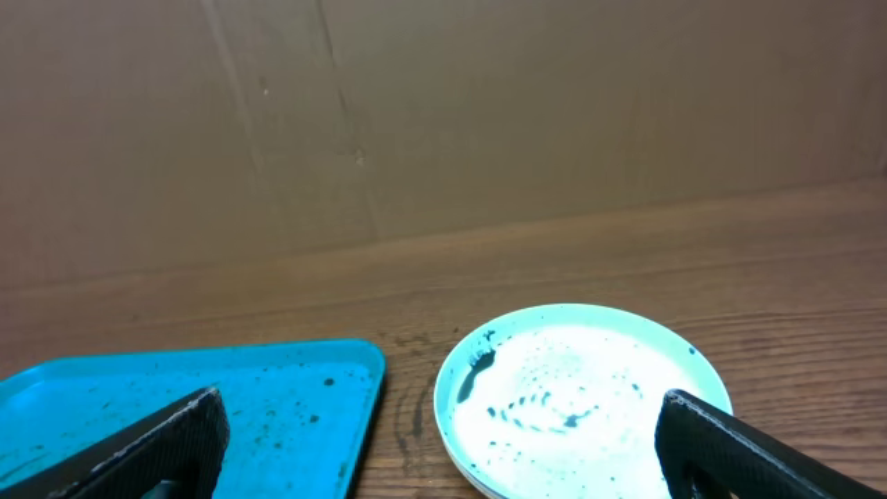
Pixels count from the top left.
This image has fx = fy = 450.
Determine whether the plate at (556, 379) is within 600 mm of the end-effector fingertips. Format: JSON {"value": true}
